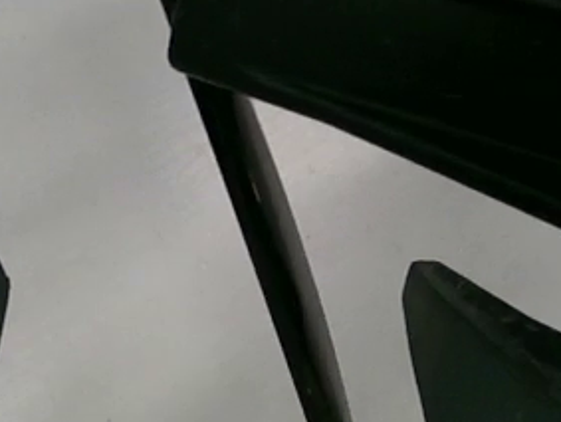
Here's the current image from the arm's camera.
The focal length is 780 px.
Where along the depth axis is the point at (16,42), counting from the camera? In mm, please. Maybe 286 mm.
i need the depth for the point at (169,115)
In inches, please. That's 12.0 in.
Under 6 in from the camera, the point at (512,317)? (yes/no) Yes.
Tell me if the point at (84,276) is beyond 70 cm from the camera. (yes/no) No.
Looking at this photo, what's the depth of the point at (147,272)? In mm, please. Approximately 294 mm.
